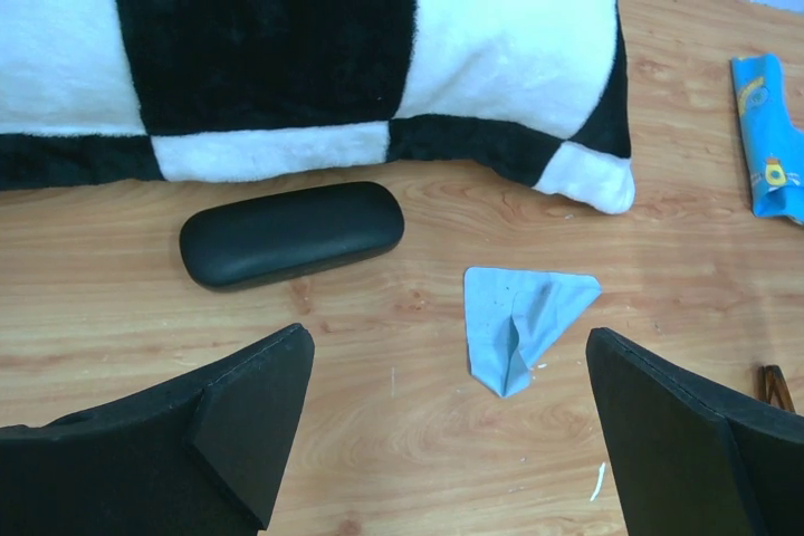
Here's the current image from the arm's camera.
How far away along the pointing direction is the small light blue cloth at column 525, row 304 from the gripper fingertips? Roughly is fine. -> approximately 7in
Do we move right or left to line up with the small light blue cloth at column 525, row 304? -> right
